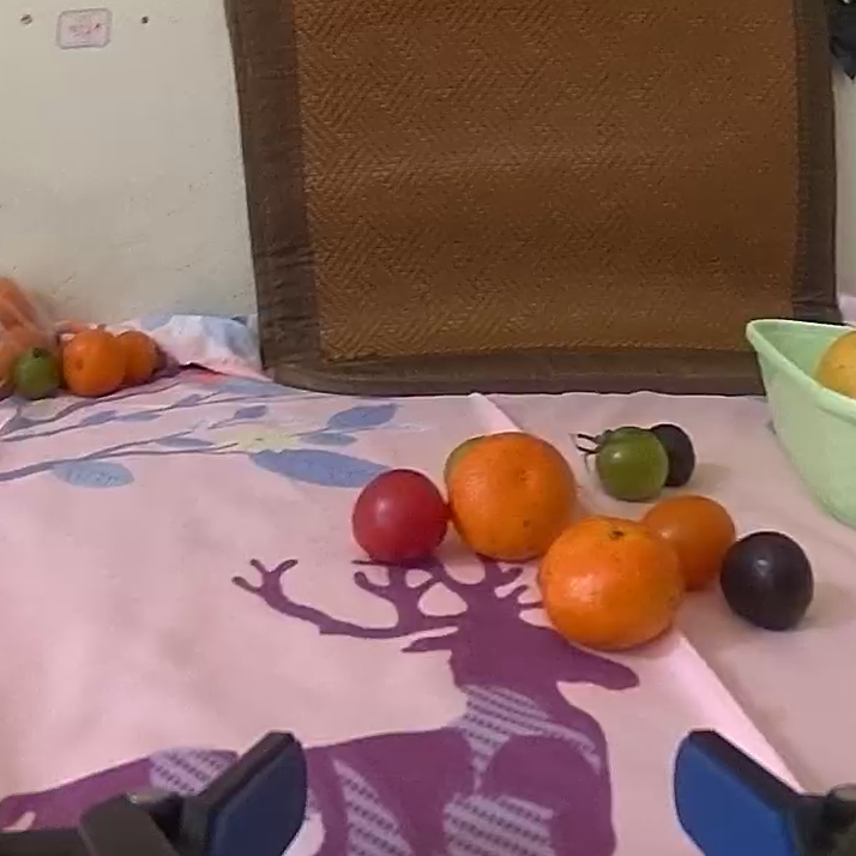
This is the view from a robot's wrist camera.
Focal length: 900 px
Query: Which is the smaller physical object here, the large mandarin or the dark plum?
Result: The dark plum
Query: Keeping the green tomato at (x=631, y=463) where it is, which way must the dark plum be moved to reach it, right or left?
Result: Left
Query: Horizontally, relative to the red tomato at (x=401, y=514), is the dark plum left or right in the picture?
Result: Right
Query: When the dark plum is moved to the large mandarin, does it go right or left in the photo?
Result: Left
